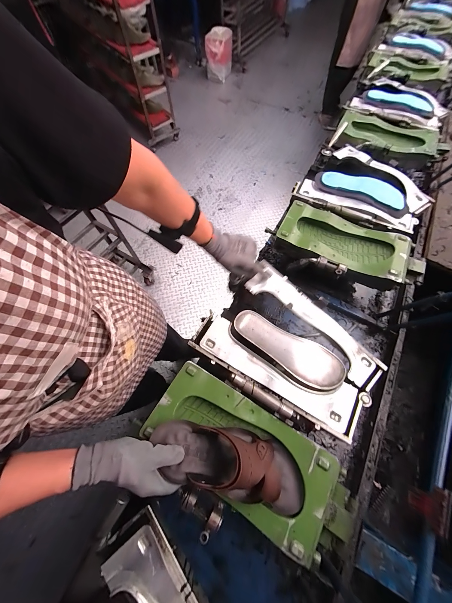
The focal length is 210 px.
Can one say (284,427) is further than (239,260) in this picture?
No

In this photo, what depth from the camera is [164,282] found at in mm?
1504

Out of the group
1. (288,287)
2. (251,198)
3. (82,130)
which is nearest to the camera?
(82,130)

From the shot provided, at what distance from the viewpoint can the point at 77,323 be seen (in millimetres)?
225

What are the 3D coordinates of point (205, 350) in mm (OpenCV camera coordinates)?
(-48, 113, 498)

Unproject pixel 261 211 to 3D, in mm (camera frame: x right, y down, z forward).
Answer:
(285, -735, 1747)

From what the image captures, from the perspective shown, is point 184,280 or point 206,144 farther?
point 206,144

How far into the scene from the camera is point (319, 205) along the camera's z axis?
681 mm

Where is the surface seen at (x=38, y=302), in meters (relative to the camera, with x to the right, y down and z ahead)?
(-0.155, 0.001, 0.178)

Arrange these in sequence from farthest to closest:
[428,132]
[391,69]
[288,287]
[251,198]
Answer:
[251,198]
[391,69]
[428,132]
[288,287]

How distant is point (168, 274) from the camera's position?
1528 millimetres

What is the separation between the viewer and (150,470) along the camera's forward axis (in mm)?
345

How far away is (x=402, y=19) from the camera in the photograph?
1221 millimetres

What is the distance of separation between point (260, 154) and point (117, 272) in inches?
84.33

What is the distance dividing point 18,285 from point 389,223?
2.755 ft

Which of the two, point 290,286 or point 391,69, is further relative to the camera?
point 391,69

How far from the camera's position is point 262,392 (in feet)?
1.47

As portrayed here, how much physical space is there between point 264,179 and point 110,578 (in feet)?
7.33

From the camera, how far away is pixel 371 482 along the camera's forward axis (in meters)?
0.53

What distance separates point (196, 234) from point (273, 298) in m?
0.37

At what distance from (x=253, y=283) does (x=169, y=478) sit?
436mm

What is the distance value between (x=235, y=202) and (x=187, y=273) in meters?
0.78

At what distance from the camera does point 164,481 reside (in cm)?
35.2
